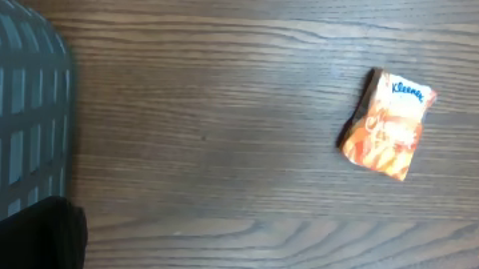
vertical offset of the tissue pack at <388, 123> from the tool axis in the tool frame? 10.5 centimeters down
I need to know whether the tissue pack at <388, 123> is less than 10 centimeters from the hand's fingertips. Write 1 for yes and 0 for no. 0
